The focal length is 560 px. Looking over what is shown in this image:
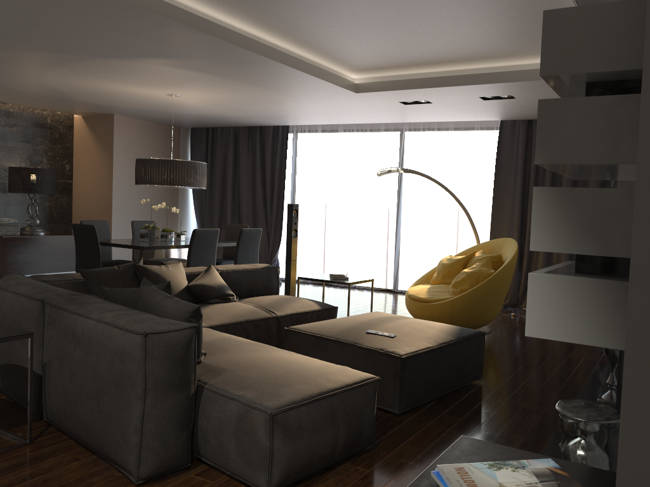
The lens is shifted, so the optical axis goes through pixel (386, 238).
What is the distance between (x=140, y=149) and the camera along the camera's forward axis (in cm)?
877

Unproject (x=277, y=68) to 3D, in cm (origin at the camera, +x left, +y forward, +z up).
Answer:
(99, 511, 155)

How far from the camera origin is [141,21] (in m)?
3.96

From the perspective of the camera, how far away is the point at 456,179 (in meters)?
8.11

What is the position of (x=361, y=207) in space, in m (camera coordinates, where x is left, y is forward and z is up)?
(0.39, 8.67, 0.48)

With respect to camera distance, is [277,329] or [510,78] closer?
[277,329]

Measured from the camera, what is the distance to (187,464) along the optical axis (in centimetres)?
258

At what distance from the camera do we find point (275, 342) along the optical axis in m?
4.32

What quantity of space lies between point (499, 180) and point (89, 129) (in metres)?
6.23

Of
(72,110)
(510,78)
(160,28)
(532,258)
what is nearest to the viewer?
(160,28)

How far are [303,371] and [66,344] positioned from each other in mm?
1170

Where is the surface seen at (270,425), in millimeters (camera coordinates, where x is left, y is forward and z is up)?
(483, 2327, -784)

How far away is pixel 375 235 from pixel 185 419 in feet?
20.2

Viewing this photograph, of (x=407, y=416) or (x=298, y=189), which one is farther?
(x=298, y=189)

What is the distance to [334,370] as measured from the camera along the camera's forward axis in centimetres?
288

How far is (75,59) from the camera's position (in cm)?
512

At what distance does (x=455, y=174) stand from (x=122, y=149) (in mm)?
5028

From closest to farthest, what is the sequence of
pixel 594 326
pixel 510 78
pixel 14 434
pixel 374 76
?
pixel 594 326 → pixel 14 434 → pixel 510 78 → pixel 374 76

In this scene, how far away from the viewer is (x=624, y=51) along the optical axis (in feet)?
3.52

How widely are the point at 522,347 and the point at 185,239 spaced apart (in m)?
4.22

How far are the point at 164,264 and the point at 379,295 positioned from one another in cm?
304

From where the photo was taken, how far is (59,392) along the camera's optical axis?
2.76 meters

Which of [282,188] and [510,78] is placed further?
[282,188]
